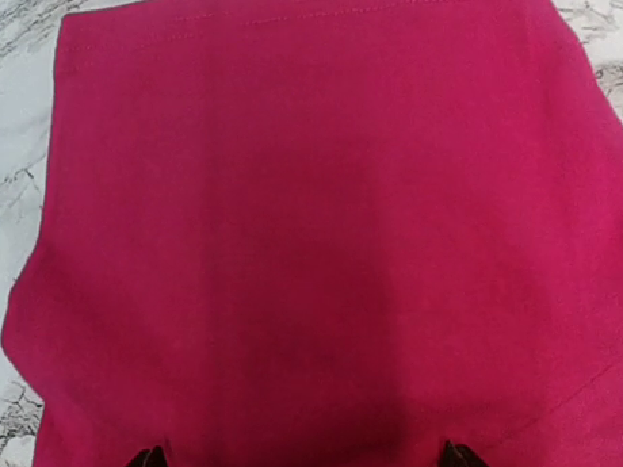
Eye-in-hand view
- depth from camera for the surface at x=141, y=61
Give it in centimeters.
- Its depth is about 13.6 cm.
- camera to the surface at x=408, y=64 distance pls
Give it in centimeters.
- I'd say 11.8 cm.
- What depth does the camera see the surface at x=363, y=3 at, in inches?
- Close to 5.0 in.
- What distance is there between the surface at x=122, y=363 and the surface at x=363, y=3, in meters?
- I'd say 0.124 m.
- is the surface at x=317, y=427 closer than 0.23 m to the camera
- yes
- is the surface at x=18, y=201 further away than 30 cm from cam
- no
